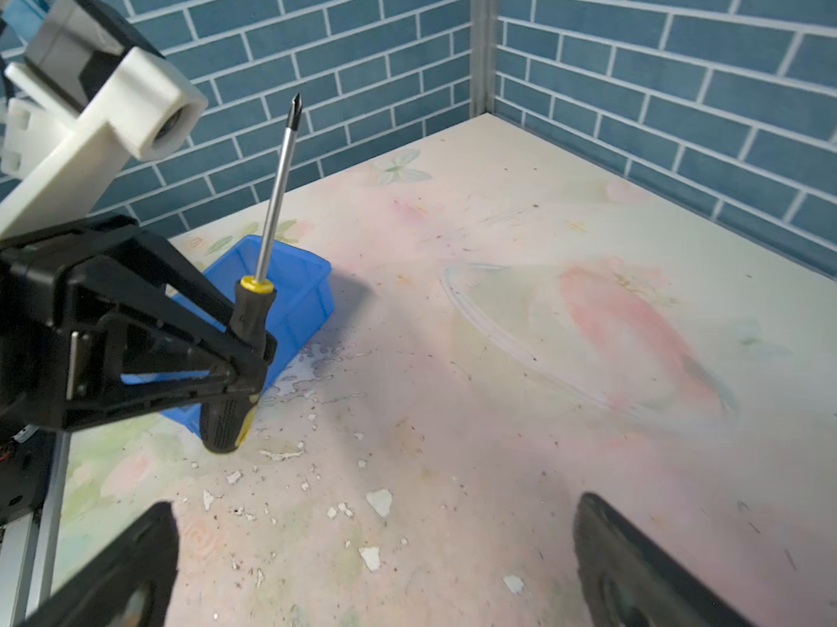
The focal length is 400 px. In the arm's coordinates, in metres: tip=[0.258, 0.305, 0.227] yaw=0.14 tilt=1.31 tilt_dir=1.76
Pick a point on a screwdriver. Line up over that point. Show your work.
Screwdriver: pixel (254, 296)
Where the gripper would land: below the picture
Gap right in the picture ≈ -0.051 m
Gap up in the picture ≈ 0.095 m
Picture right, in the arm's axes = (cos(yaw), sin(yaw)) = (cos(0.14), sin(0.14)) = (0.990, 0.140)
Picture up, in the arm's axes = (-sin(yaw), cos(yaw)) = (-0.140, 0.990)
Move = gap right * picture right + gap up * picture up = -0.051 * (0.990, 0.140) + 0.095 * (-0.140, 0.990) = (-0.064, 0.087) m
New position = tip + move = (0.258, 0.305) + (-0.064, 0.087) = (0.194, 0.392) m
Length of the move = sqrt((-0.064)^2 + 0.087^2) = 0.108 m
Lined up before the move (within 0.02 m)? 0.108 >= 0.02, so no
